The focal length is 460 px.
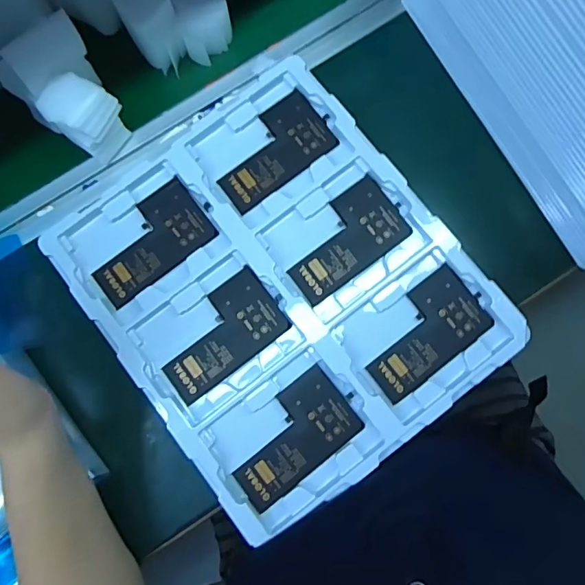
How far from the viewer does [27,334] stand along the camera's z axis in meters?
0.425

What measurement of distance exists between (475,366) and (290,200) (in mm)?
207

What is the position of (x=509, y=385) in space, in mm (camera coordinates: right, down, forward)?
(265, 113, 565)

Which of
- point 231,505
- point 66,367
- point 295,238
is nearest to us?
point 231,505

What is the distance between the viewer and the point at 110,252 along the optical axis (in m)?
0.402

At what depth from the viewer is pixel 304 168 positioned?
0.407 meters

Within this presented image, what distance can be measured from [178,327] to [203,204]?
108 millimetres

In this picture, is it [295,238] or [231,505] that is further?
[295,238]

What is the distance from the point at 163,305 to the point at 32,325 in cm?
14.1

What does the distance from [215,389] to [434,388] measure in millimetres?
179

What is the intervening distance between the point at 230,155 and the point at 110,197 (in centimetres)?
11.1

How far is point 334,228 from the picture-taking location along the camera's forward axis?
40.0 cm

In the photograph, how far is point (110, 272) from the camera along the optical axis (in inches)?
15.62

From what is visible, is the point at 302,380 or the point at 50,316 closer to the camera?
the point at 302,380

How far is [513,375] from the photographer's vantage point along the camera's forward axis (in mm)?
579

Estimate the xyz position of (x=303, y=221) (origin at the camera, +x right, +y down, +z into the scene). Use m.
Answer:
(0.010, -0.062, 0.402)

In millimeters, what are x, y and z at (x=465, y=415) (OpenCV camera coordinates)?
(198, 142, 533)

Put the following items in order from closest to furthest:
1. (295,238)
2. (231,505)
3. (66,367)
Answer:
(231,505), (295,238), (66,367)

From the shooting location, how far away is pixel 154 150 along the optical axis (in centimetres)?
44.4

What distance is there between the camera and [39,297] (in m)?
0.443

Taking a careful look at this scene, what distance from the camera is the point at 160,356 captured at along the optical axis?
38.8 cm

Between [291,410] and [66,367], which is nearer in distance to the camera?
[291,410]

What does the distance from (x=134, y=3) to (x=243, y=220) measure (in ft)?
0.691
